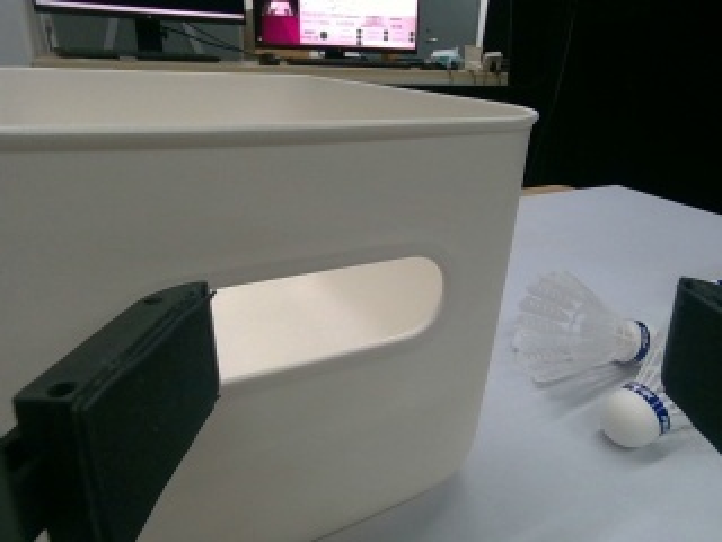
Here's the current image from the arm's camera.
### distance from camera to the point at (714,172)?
About 1002 millimeters

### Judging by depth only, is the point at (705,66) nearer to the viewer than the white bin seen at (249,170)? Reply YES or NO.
NO

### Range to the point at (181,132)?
About 100 millimeters

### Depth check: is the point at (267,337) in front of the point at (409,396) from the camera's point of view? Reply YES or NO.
NO

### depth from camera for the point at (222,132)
About 103 millimeters

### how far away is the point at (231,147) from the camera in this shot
About 106 millimeters

